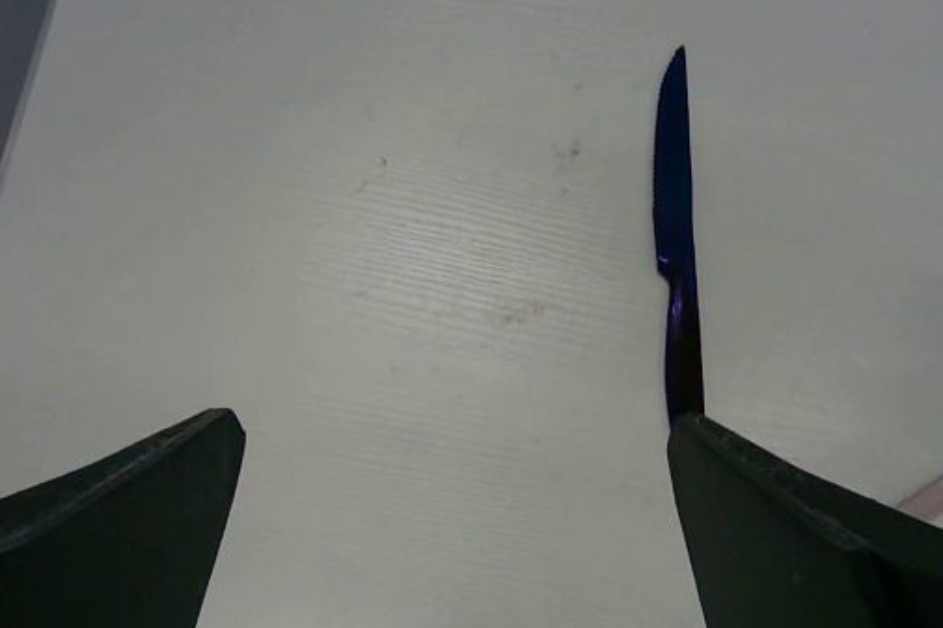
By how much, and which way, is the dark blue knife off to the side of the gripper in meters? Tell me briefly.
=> About 0.099 meters right, I think.
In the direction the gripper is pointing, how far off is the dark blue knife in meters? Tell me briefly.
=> 0.230 meters forward.
